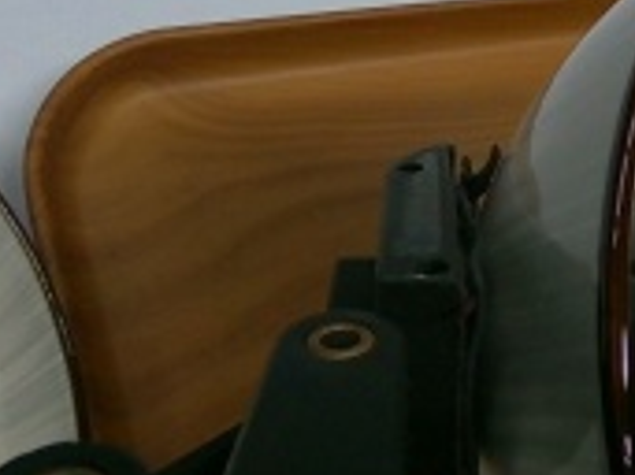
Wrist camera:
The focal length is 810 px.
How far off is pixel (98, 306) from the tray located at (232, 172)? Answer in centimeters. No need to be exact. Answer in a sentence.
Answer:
The estimated distance from pixel (98, 306) to the tray located at (232, 172) is 4 cm.
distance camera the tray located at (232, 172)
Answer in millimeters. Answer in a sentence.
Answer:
The tray located at (232, 172) lies at roughly 180 mm from the camera.
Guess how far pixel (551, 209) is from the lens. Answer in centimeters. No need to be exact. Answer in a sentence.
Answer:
Measured from the camera, pixel (551, 209) is 8 cm away.
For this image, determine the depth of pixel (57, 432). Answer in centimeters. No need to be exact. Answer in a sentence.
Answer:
Pixel (57, 432) lies at roughly 13 cm from the camera.
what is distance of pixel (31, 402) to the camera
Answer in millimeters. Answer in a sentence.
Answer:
The z-distance from the camera to pixel (31, 402) is 135 mm.
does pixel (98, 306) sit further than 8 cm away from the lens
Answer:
yes
